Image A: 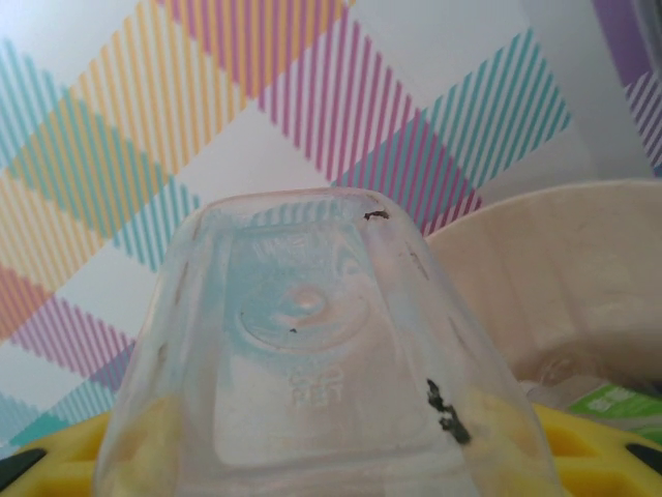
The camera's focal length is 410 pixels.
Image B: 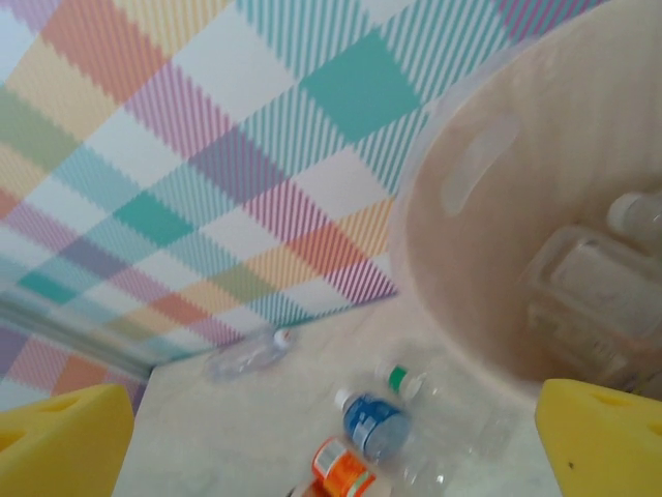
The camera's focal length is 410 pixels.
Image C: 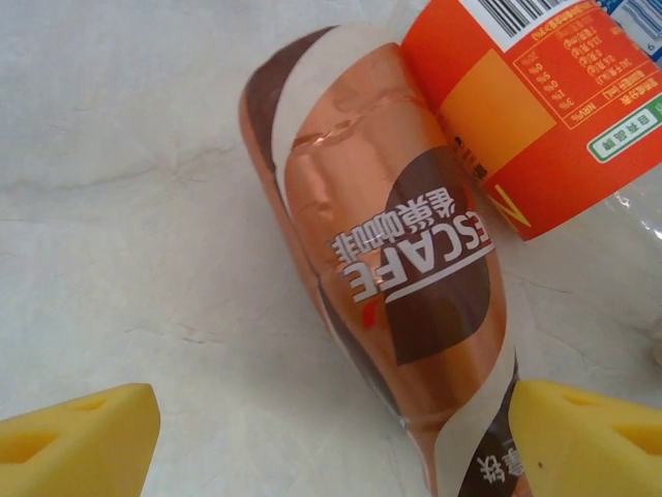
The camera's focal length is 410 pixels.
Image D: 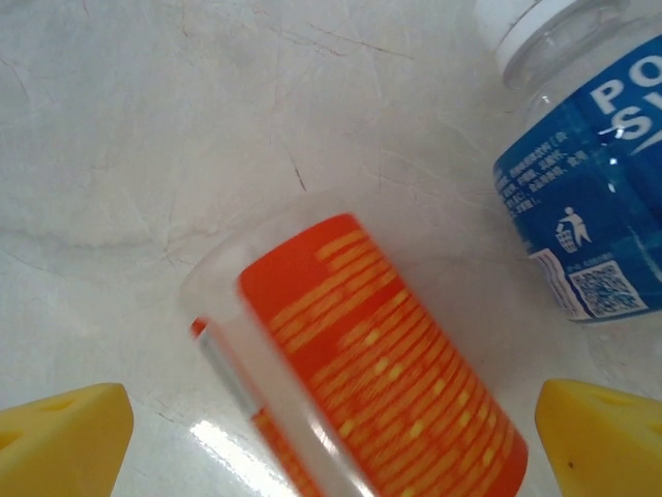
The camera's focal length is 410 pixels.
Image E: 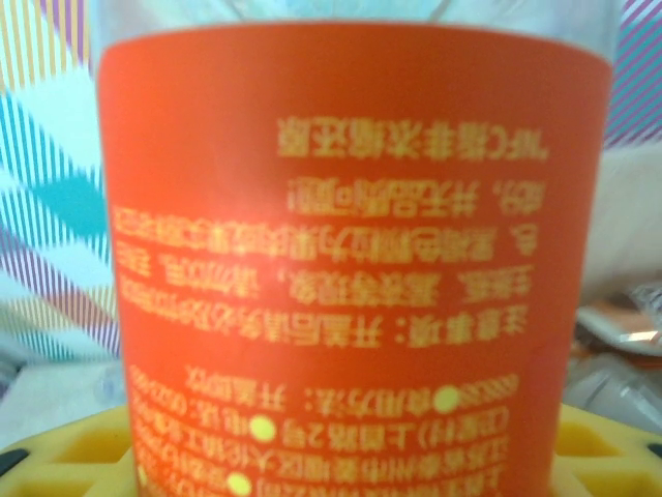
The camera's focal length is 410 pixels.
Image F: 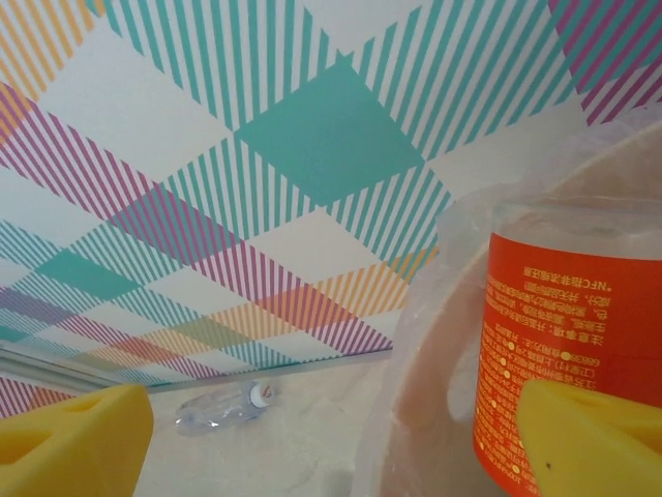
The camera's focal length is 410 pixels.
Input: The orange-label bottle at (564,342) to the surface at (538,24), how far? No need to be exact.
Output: approx. 15 cm
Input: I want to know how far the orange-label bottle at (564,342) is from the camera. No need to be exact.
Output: approx. 11 cm
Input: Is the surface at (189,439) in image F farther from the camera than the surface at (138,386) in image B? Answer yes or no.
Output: no
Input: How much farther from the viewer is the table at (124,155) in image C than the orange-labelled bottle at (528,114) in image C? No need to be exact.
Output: approx. 7 cm
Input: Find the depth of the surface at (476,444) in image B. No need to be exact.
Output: approx. 43 cm
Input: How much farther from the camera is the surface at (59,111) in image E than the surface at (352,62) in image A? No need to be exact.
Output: 9 cm
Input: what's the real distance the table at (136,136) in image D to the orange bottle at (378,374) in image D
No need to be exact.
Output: approx. 16 cm
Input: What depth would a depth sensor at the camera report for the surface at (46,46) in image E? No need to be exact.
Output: approx. 33 cm
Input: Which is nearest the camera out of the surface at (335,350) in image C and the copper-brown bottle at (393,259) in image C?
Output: the copper-brown bottle at (393,259) in image C
